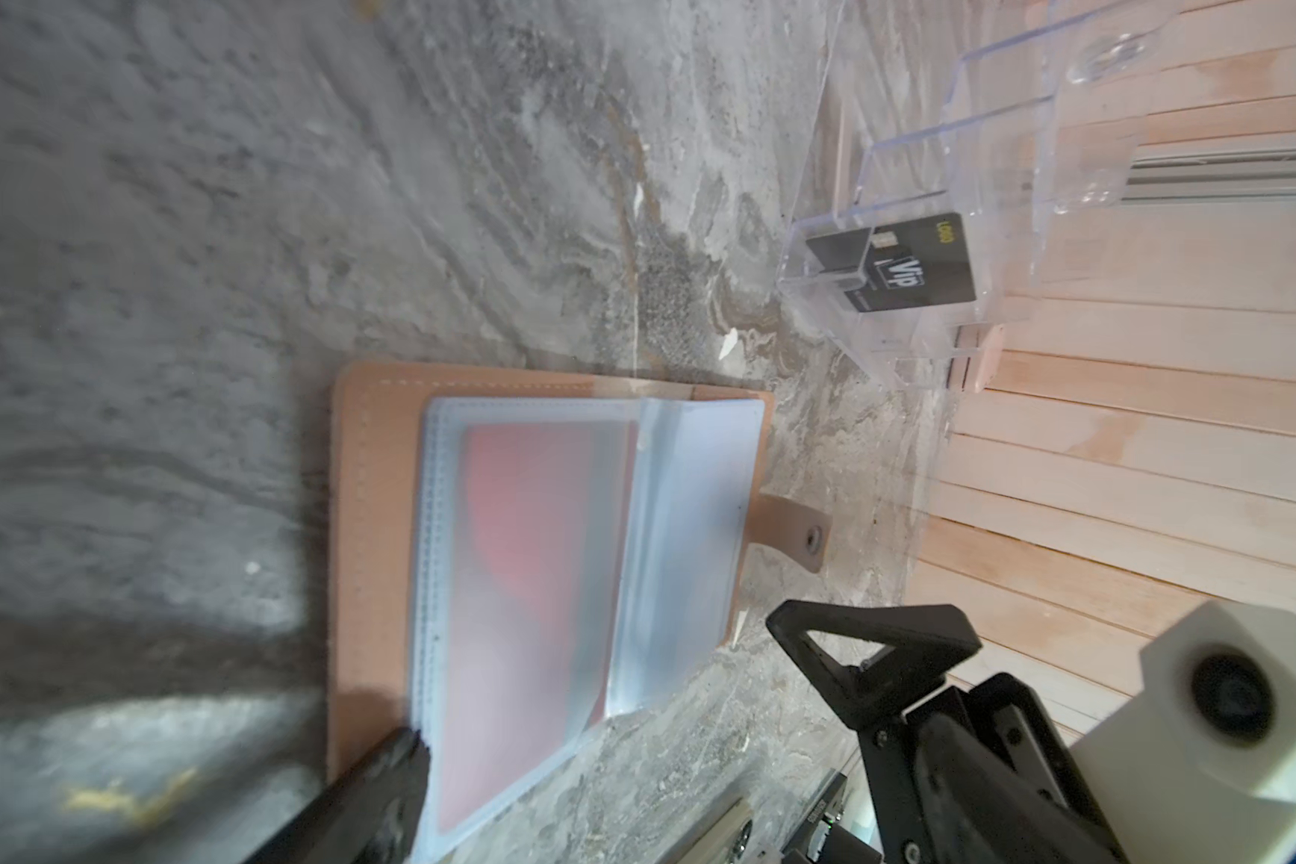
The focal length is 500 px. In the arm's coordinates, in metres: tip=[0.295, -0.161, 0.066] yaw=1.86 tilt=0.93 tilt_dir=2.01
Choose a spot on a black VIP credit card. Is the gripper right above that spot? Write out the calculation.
Black VIP credit card: pixel (914, 266)
Where the gripper would land: (524, 645)
Gap right in the image ≈ 0.179 m
Gap up in the image ≈ 0.078 m
Image right, in the arm's axes = (cos(yaw), sin(yaw)) = (cos(1.86), sin(1.86)) = (-0.285, 0.958)
Image up, in the arm's axes = (-sin(yaw), cos(yaw)) = (-0.958, -0.285)
Move = gap right × image right + gap up × image up = 0.179 × (-0.285, 0.958) + 0.078 × (-0.958, -0.285) = (-0.126, 0.149) m
Target = tip + move = (0.295, -0.161) + (-0.126, 0.149) = (0.169, -0.012) m
Length of the move = √((-0.126)² + 0.149²) = 0.195 m
Lined up (within 0.02 m)? 0.195 ≥ 0.02, so no
